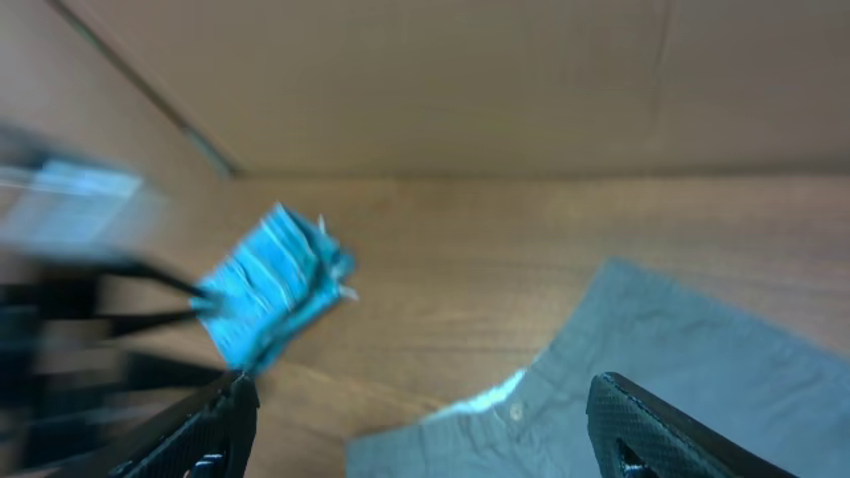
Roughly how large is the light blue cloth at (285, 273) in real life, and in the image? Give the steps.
True size ≈ 23.5 cm
Edges: (215, 344), (326, 233)
Apparent size = √((326 − 215)² + (344 − 233)²) = 157 px
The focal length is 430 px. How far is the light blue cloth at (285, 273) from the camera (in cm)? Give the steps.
Depth = focal length × true size / apparent size = 430 × 23.5 / 157 = 64.4 cm
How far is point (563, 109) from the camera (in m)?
0.559
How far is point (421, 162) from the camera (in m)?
0.749
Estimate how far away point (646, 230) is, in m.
0.562
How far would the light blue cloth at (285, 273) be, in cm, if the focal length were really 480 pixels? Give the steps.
Depth = focal length × true size / apparent size = 480 × 23.5 / 157 = 71.8 cm
